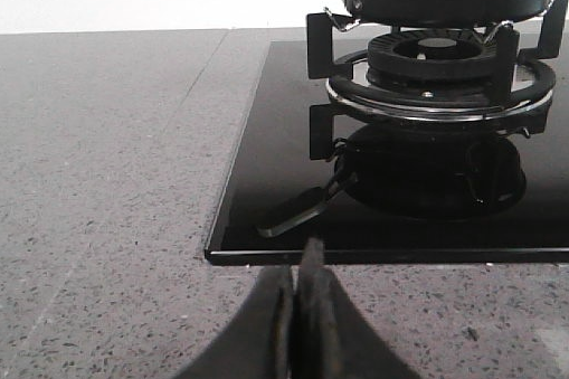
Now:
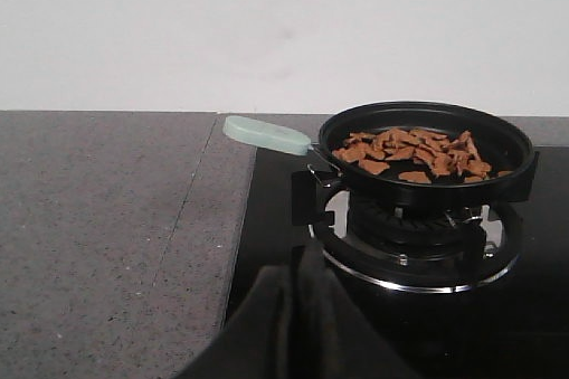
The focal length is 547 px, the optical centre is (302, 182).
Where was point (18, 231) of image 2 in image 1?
[25, 102]
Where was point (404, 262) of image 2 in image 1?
[429, 94]
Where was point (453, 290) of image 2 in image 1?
[482, 117]
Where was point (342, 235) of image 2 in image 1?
[361, 84]
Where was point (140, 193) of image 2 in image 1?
[150, 77]
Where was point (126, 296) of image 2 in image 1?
[136, 137]
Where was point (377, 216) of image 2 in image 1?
[398, 56]
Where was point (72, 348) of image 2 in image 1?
[78, 169]
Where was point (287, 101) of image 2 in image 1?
[300, 13]
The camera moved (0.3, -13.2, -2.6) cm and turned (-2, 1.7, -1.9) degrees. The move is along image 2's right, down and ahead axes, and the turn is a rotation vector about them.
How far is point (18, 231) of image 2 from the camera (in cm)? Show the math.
In image 1: (25, 102)
Lens distortion: small
Corrected for the turn = (25, 102) rotated by (2, -1.7, 1.9) degrees = (6, 71)
Shift in y = 71 - 231 = -160 px
Pixels from centre = 71 - 182 = -111 px
Depth = (focal length × move down - pixels from centre × move ahead) / shift = (547 × (-13.2) - (-111) × (-2.6)) / (-160) = (-7220.4 - 288.6) / (-160) = -7509 / (-160) = 46.9 cm
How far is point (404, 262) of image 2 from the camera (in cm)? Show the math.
In image 1: (429, 94)
Lens distortion: small
Corrected for the turn = (429, 94) rotated by (2, -1.7, 1.9) degrees = (416, 79)
Shift in y = 79 - 262 = -183 px
Pixels from centre = 79 - 182 = -103 px
Depth = (focal length × move down - pixels from centre × move ahead) / shift = (547 × (-13.2) - (-103) × (-2.6)) / (-183) = (-7220.4 - 267.8) / (-183) = -7488.2 / (-183) = 40.9 cm
